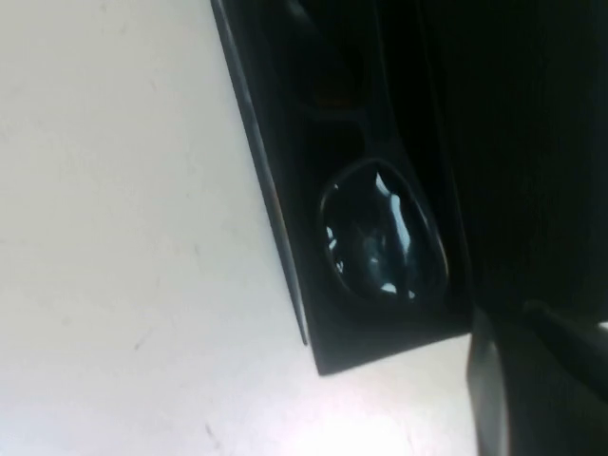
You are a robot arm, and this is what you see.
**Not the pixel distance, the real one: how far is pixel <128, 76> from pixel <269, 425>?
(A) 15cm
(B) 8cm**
A

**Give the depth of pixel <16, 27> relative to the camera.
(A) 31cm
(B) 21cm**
B

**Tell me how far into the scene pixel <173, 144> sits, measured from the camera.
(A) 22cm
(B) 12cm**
A

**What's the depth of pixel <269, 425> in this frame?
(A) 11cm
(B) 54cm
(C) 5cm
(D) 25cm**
D

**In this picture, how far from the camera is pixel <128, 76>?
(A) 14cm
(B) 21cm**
B

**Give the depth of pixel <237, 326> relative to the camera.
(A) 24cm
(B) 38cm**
A

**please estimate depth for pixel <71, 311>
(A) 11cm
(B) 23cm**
B

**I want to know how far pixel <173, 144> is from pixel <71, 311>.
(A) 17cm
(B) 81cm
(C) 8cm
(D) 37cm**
C

